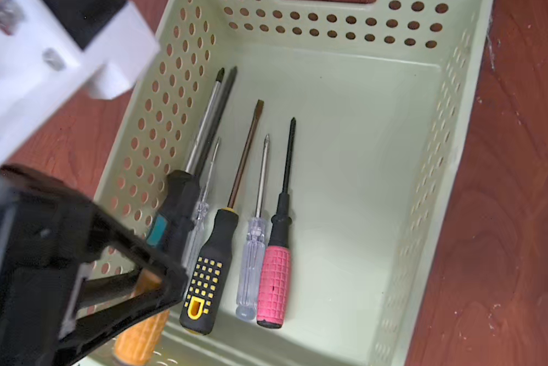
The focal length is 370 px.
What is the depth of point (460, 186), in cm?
26.7
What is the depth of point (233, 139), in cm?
32.5
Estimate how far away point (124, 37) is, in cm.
14.0
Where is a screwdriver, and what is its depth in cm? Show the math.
Position in the image: (216, 251)
Endpoints: (193, 332), (255, 106)
Span in the image = √((255 − 193)² + (332 − 106)²) = 234 px
Physical span ≈ 18.7 cm
Depth = focal length × physical span / span in the image = 370 × 18.7 / 234 = 29.6 cm
